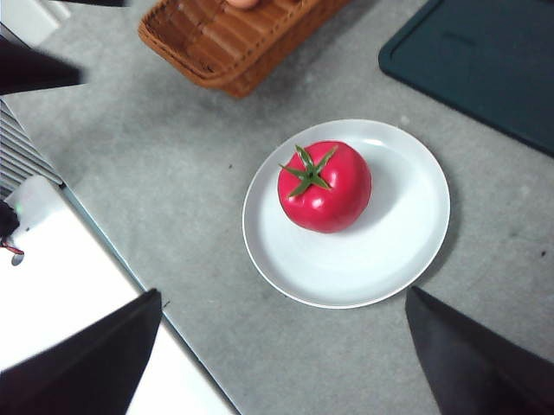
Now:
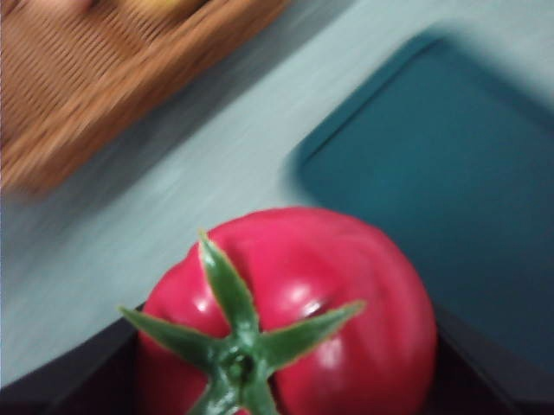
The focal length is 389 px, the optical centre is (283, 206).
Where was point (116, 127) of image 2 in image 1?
[282, 52]
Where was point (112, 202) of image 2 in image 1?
[282, 93]
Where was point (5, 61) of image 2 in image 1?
[217, 34]
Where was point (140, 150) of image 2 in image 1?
[295, 65]
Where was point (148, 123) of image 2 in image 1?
[298, 51]
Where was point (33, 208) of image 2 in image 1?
[241, 102]
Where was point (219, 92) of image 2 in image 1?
[337, 28]
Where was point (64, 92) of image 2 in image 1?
[251, 44]
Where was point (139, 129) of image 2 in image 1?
[293, 55]
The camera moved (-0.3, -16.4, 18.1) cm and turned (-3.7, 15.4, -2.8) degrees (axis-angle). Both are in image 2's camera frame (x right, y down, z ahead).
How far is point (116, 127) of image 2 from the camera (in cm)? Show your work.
Same point in image 1: (282, 52)
Lens distortion: small
With the camera's turn undone = (282, 52) rotated by (3.7, -15.4, 2.8) degrees = (182, 13)
Disparity in y = 13 - 127 = -114 px
Pixels from centre = 13 - 206 = -193 px
Depth = (focal length * move down - pixels from centre * move ahead) / disparity = (389 * (-16.4) - (-193) * 18.1) / (-114) = (-6379.6 - (-3493.3)) / (-114) = -2886.3 / (-114) = 25.3 cm
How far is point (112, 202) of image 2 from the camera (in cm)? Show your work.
Same point in image 1: (282, 93)
Lens distortion: small
With the camera's turn undone = (282, 93) rotated by (3.7, -15.4, 2.8) degrees = (180, 58)
Disparity in y = 58 - 202 = -144 px
Pixels from centre = 58 - 206 = -148 px
Depth = (focal length * move down - pixels from centre * move ahead) / disparity = (389 * (-16.4) - (-148) * 18.1) / (-144) = (-6379.6 - (-2678.8)) / (-144) = -3700.8 / (-144) = 25.7 cm
